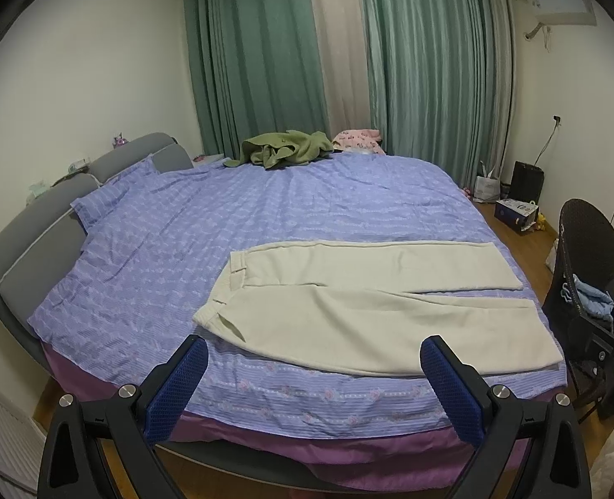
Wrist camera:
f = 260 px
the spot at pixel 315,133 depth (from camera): 166.9cm
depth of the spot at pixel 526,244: 160.7cm
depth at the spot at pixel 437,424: 36.9cm
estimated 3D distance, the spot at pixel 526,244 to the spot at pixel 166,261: 250.6cm
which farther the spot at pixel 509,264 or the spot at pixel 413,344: the spot at pixel 509,264
